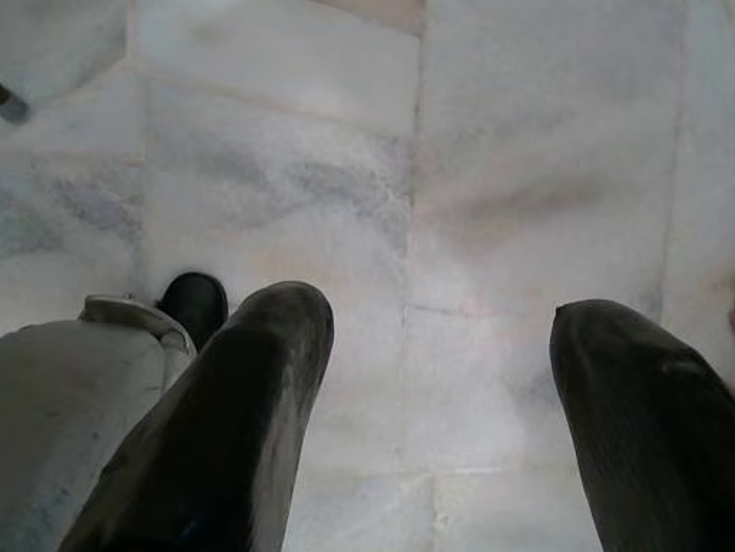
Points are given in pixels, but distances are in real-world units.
Based on this photo, what's the distance between pixel x=30, y=254 and pixel x=215, y=39? Reply in plain English.
In the real scene, pixel x=30, y=254 and pixel x=215, y=39 are separated by 0.291 m, point to point.

i need the depth for pixel x=215, y=39
Reply in plain English.
In this image, the depth of pixel x=215, y=39 is roughly 0.616 m.

Please tell me the depth of pixel x=457, y=363 as seen from the camera. Reply in plain English.
Pixel x=457, y=363 sits 0.665 m from the camera.

Kindly provide the distance between pixel x=421, y=323 and pixel x=457, y=363. Reply in plain English.
The estimated distance from pixel x=457, y=363 to pixel x=421, y=323 is 0.064 m.

From this vantage point, how far off is pixel x=421, y=323? Reply in plain English.
Pixel x=421, y=323 lies at roughly 0.658 m from the camera.

